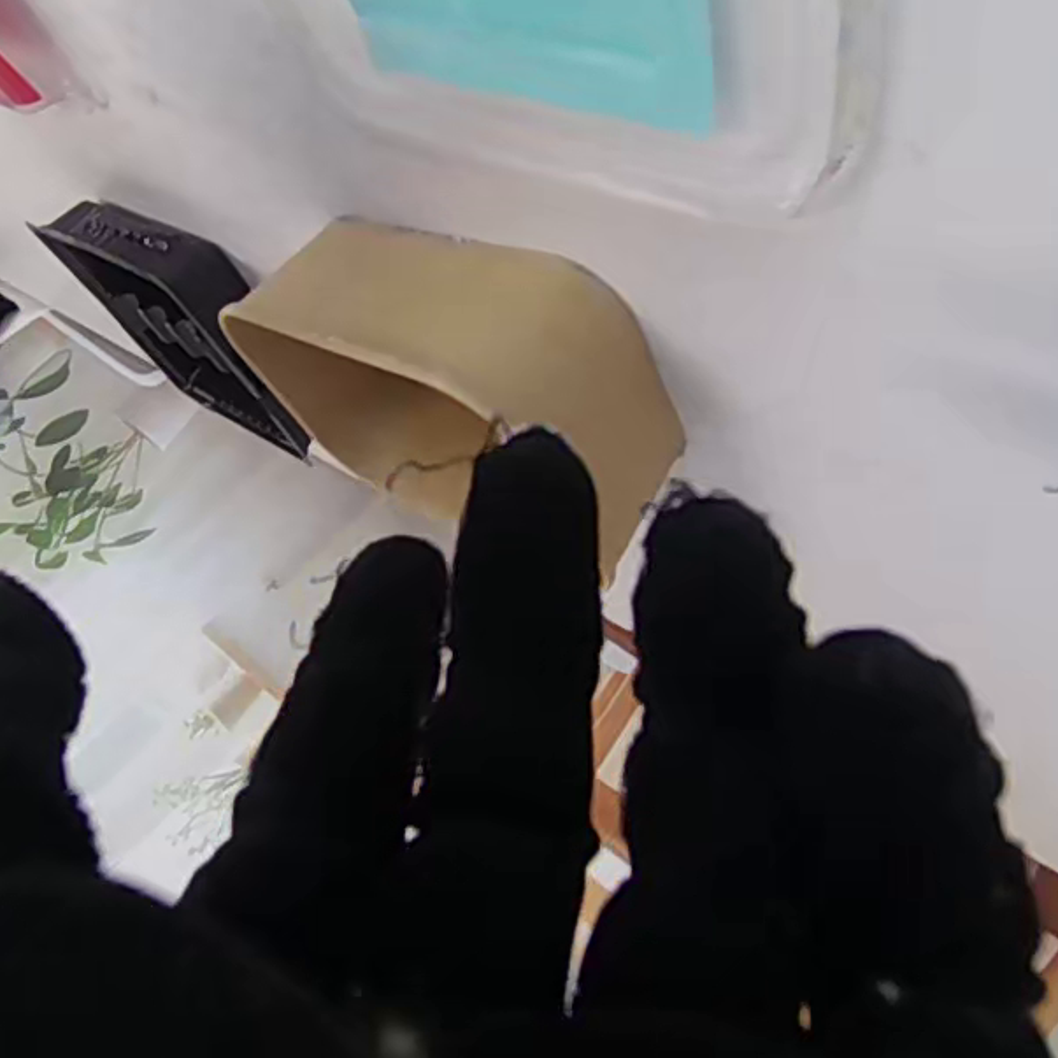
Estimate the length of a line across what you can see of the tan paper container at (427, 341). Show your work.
True size ≈ 14.5 cm
Opposite edges: (282, 267), (663, 480)
Apparent size = √((663 − 282)² + (480 − 267)²) = 436 px
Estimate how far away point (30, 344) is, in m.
1.051
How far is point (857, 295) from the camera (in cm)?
21.2
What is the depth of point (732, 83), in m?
0.188
